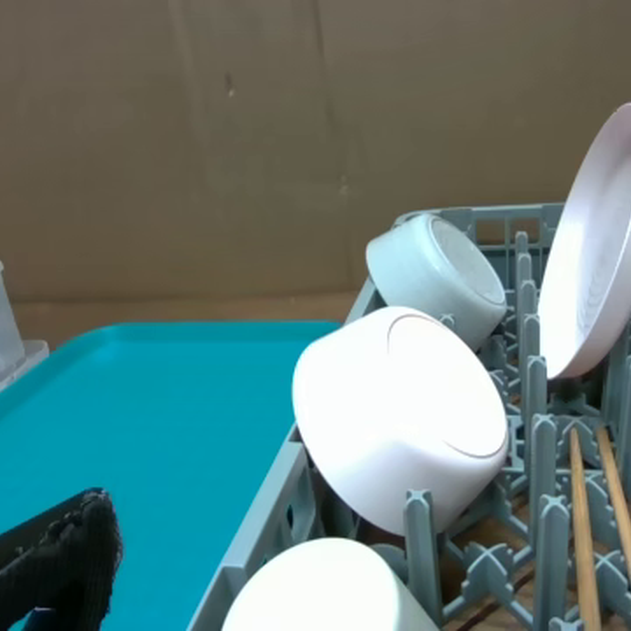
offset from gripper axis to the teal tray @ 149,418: left 195 mm, then down 197 mm
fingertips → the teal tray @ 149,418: 415 mm
